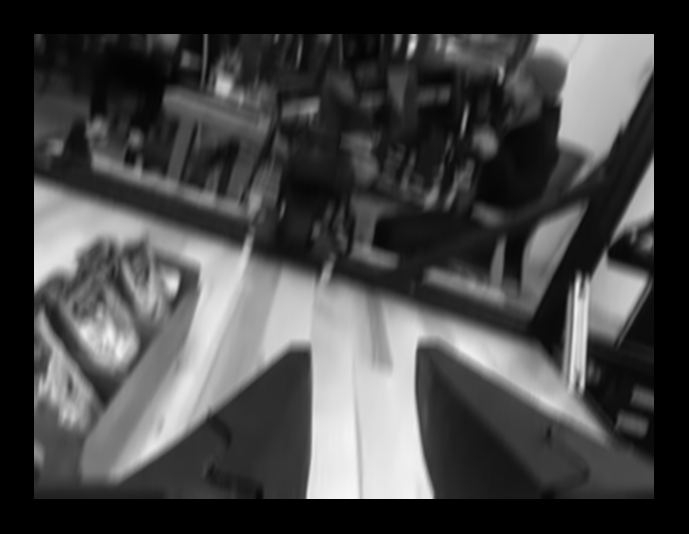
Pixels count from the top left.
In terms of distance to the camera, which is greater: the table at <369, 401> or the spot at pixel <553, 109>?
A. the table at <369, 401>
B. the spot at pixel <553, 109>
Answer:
B.
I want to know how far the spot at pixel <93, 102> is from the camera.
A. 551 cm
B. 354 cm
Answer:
B.
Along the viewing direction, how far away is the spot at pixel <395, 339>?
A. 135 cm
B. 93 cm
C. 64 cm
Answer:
C.
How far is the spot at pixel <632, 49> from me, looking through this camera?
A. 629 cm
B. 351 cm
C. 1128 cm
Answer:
B.
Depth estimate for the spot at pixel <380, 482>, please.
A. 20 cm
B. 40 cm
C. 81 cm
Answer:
B.
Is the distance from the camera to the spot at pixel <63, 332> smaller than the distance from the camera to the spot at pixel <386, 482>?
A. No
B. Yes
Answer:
B.
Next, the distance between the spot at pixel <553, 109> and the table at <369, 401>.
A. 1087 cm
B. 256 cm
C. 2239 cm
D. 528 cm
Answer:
B.
